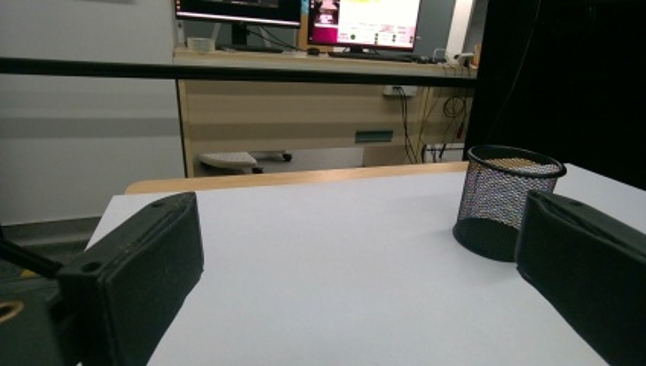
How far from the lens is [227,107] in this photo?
4.596 ft

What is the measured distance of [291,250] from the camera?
328mm

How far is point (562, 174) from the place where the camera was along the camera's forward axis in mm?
306

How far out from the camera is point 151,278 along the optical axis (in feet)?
0.222

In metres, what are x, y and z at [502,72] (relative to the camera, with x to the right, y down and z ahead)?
(0.763, -0.473, 1.409)

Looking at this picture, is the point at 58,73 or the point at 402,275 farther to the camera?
the point at 58,73

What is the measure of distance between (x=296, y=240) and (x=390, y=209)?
142 millimetres

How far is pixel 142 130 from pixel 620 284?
4.858ft

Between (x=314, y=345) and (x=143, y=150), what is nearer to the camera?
(x=314, y=345)

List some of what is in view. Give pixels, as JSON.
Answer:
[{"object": "mesh cup", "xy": [506, 199]}]

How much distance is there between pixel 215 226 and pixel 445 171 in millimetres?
419

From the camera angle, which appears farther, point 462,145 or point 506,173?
point 462,145

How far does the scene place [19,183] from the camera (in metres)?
1.238

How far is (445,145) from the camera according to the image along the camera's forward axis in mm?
1868

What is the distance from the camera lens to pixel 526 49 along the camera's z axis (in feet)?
4.318

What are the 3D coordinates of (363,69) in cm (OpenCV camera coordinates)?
(17.6, -50.7, 147.7)

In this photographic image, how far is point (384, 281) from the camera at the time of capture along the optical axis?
0.966 ft

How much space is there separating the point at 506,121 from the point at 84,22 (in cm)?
168.3
